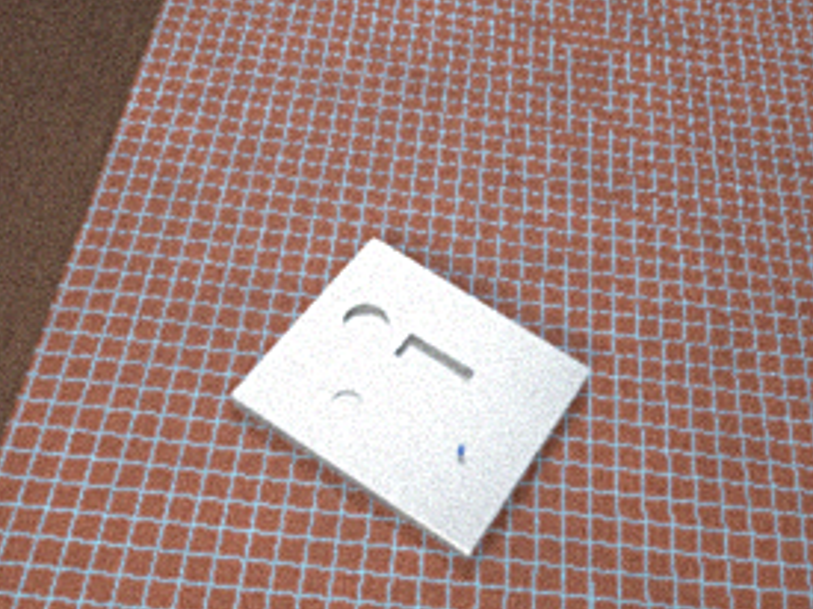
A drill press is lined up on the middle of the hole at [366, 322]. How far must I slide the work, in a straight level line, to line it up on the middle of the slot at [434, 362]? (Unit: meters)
0.052
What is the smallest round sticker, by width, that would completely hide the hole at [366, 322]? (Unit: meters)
0.032
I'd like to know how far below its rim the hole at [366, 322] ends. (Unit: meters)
0.009
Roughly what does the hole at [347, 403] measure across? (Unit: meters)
0.020
